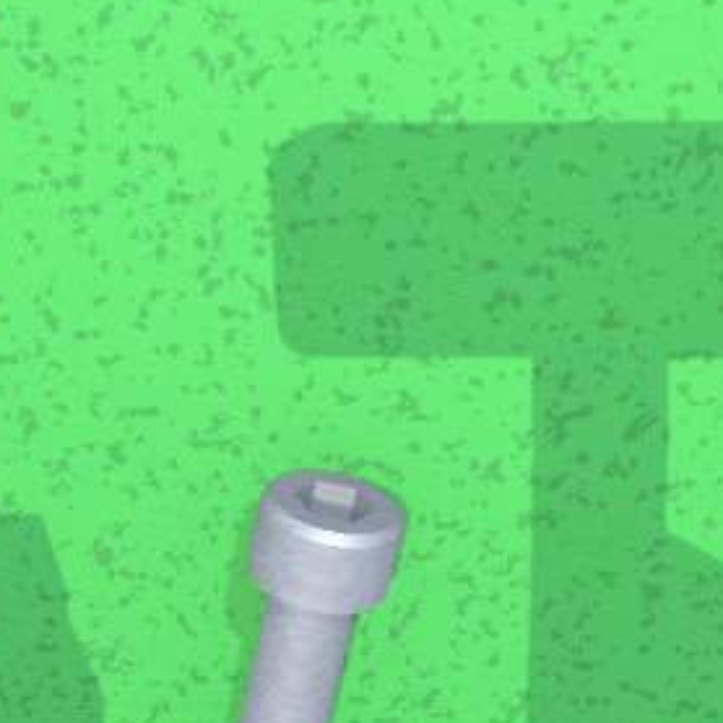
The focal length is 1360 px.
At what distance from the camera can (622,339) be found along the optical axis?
17.2 centimetres

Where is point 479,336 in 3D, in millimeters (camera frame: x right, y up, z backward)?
(15, 3, -173)

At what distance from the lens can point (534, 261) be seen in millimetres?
169

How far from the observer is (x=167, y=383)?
0.18 metres

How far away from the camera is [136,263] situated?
17.1 centimetres

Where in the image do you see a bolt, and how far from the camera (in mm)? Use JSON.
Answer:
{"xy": [284, 711], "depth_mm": 176}

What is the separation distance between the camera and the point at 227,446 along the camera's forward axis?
0.589 feet

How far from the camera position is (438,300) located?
171 millimetres

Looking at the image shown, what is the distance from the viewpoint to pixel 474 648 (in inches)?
7.45

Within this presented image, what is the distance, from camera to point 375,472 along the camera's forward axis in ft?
0.59
